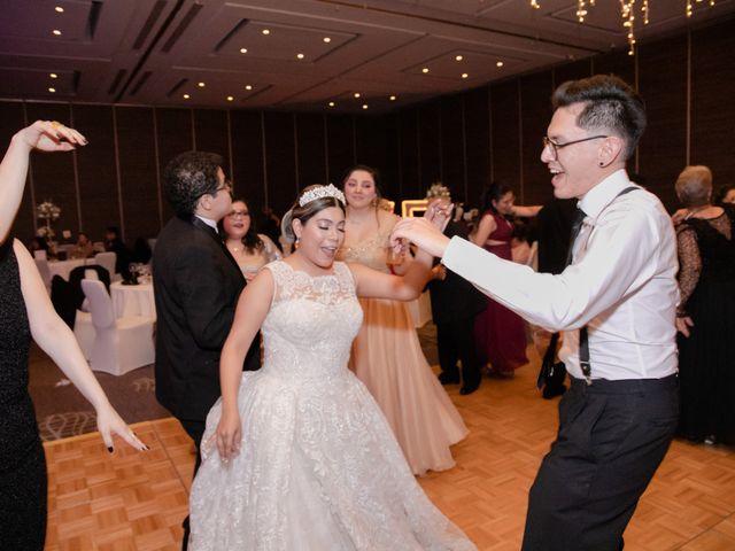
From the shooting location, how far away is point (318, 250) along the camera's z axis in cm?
225

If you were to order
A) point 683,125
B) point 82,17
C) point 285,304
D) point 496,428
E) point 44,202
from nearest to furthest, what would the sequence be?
point 285,304
point 496,428
point 82,17
point 683,125
point 44,202

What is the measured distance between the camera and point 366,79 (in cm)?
1003

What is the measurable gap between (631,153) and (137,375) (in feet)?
17.2

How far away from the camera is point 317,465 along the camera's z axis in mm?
2037

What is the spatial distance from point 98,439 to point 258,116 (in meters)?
10.0

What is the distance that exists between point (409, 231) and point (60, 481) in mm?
3163

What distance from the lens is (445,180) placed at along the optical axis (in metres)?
12.6

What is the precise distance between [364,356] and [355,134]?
37.9 ft

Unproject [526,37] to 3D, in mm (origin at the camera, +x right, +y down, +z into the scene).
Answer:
(2196, -3291, 7832)

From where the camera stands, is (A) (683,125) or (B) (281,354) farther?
(A) (683,125)

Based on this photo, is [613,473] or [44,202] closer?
[613,473]

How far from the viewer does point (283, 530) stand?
6.32ft

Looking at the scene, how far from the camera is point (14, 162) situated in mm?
1261

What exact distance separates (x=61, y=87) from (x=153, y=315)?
6.23 m

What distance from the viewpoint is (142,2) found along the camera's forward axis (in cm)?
609

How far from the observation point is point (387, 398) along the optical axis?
11.0 feet

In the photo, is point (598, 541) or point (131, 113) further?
point (131, 113)

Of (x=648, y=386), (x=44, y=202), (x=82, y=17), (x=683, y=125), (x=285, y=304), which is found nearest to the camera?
(x=648, y=386)

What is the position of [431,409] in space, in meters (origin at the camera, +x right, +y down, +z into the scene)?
(0.38, 0.80, 3.41)

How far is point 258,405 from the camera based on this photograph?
211 centimetres

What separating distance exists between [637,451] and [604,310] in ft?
1.23

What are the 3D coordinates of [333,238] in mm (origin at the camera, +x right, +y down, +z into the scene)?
(-134, -148, 2242)
